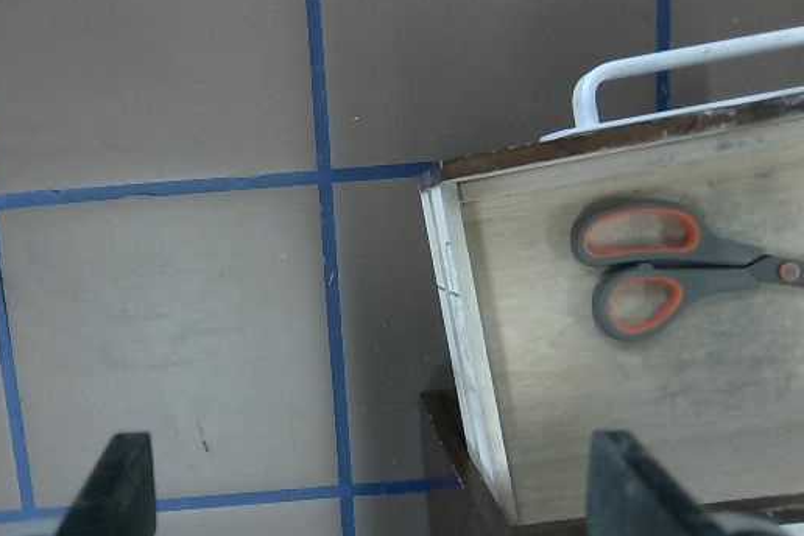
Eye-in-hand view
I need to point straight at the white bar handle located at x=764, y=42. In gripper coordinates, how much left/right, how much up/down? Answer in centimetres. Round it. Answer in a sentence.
To line the gripper up with the white bar handle located at x=764, y=42 in its own frame, it should move 21 cm to the right and 10 cm up.

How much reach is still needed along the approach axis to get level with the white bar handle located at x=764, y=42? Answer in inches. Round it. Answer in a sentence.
The approach depth from the fingertips to the white bar handle located at x=764, y=42 is about 10 in.

